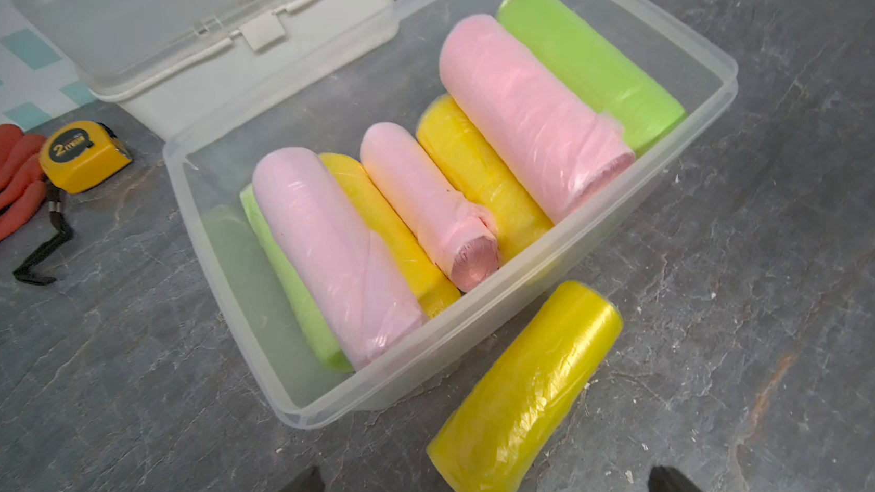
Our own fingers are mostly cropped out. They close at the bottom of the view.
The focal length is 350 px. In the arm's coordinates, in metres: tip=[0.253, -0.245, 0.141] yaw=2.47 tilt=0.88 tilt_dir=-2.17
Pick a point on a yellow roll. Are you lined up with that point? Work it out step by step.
Yellow roll: at (492, 438)
Where the gripper would land, going straight down: (495, 474)
Gap right in the picture ~ -0.002 m
Gap up in the picture ~ 0.015 m
Picture right, in the arm's axes = (cos(yaw), sin(yaw)) = (cos(2.47), sin(2.47)) = (-0.783, 0.622)
Picture up, in the arm's axes = (-sin(yaw), cos(yaw)) = (-0.622, -0.783)
Move = gap right * picture right + gap up * picture up = -0.002 * (-0.783, 0.622) + 0.015 * (-0.622, -0.783) = (-0.008, -0.013) m
Target = tip + move = (0.253, -0.245) + (-0.008, -0.013) = (0.245, -0.258) m
Distance to move = sqrt((-0.008)**2 + (-0.013)**2) = 0.015 m
Lined up (within 0.02 m)? 0.015 < 0.02, so yes
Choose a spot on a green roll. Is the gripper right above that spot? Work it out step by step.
Green roll: at (329, 353)
Where the gripper would land, going straight down: (495, 474)
Gap right in the picture ~ -0.097 m
Gap up in the picture ~ 0.059 m
Picture right, in the arm's axes = (cos(yaw), sin(yaw)) = (cos(2.47), sin(2.47)) = (-0.783, 0.622)
Picture up, in the arm's axes = (-sin(yaw), cos(yaw)) = (-0.622, -0.783)
Move = gap right * picture right + gap up * picture up = -0.097 * (-0.783, 0.622) + 0.059 * (-0.622, -0.783) = (0.039, -0.107) m
Target = tip + move = (0.253, -0.245) + (0.039, -0.107) = (0.292, -0.352) m
Distance to move = sqrt(0.039**2 + (-0.107)**2) = 0.114 m
Lined up (within 0.02 m)? 0.114 >= 0.02, so no
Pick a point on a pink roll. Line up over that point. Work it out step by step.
Pink roll: at (561, 145)
Where the gripper would land, going straight down: (495, 474)
Gap right in the picture ~ 0.041 m
Gap up in the picture ~ 0.151 m
Picture right, in the arm's axes = (cos(yaw), sin(yaw)) = (cos(2.47), sin(2.47)) = (-0.783, 0.622)
Picture up, in the arm's axes = (-sin(yaw), cos(yaw)) = (-0.622, -0.783)
Move = gap right * picture right + gap up * picture up = 0.041 * (-0.783, 0.622) + 0.151 * (-0.622, -0.783) = (-0.126, -0.093) m
Target = tip + move = (0.253, -0.245) + (-0.126, -0.093) = (0.127, -0.338) m
Distance to move = sqrt((-0.126)**2 + (-0.093)**2) = 0.157 m
Lined up already (within 0.02 m)? 0.157 >= 0.02, so no
